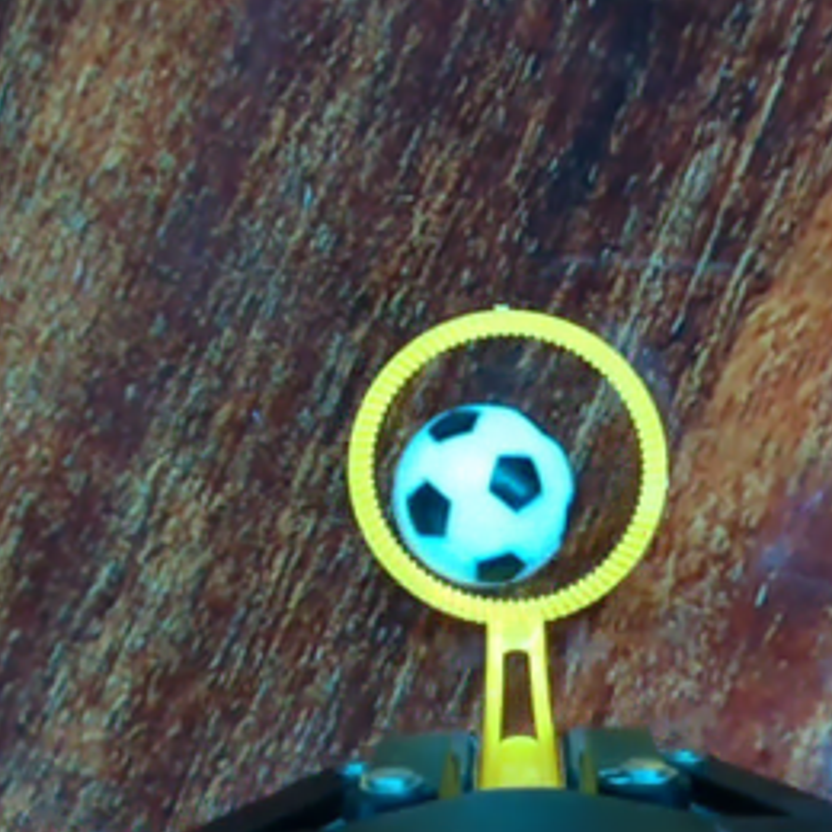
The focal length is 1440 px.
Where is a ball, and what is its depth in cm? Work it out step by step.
Location: (484, 475)
Edges: (464, 583), (499, 407)
Size in pixels = sqrt((499 - 464)**2 + (583 - 407)**2) = 179 px
Real size ~ 3.4 cm
Depth = focal length * real size / size in pixels = 1440 * 3.4 / 179 = 27.4 cm
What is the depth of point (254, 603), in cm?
30.4
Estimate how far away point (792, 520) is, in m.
0.300
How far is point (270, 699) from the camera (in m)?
0.305
